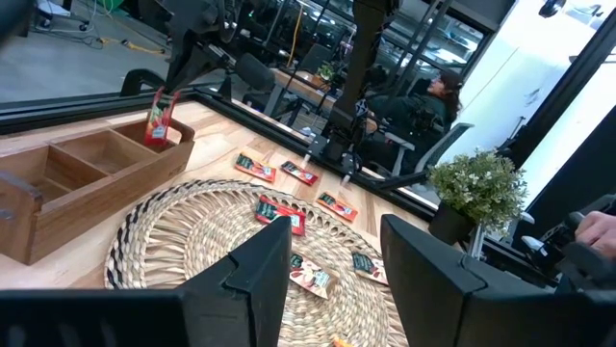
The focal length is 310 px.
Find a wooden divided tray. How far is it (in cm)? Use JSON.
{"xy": [73, 178], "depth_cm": 31.8}
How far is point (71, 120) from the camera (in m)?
0.423
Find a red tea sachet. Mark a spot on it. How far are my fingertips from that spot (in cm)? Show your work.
Where the fingertips would meet: pixel (338, 231), depth ≈ 11.0 cm
Red tea sachet: pixel (257, 169), depth ≈ 57.2 cm
Forward = object depth - fingertip depth = 57.2 - 11.0 = 46.2 cm
Right of the fingertips ≈ -10.6 cm
Down from the fingertips ≈ -3.3 cm
Straight-line distance = sqrt(forward^2 + right^2 + down^2) = sqrt(46.2^2 + (-10.6)^2 + (-3.3)^2) = 47.5 cm
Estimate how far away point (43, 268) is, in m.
0.240
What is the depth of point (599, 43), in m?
0.564
